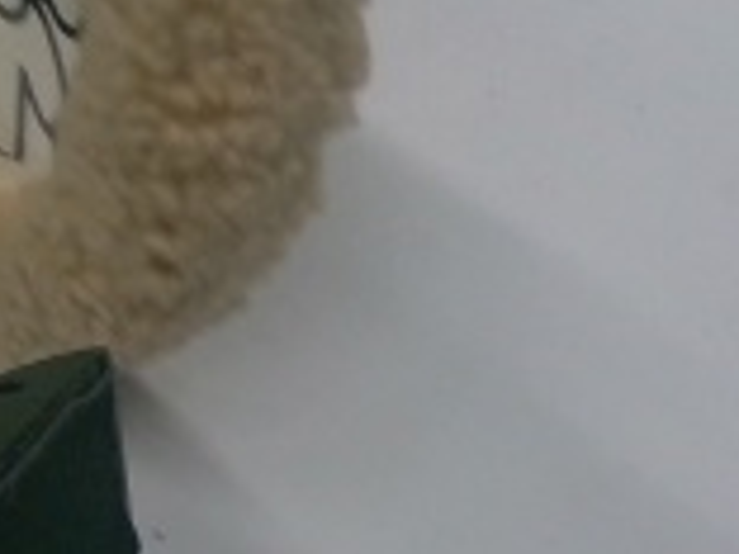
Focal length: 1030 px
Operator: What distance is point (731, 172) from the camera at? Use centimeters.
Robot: About 24.3 cm.
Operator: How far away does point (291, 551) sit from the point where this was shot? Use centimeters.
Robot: It's roughly 16.3 cm from the lens.
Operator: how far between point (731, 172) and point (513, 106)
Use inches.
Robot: Estimated: 2.2 in.
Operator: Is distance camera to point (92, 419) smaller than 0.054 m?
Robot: Nope
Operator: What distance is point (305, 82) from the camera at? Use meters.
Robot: Roughly 0.119 m from the viewpoint.
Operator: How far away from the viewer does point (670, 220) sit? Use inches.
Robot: Its depth is about 9.0 in.
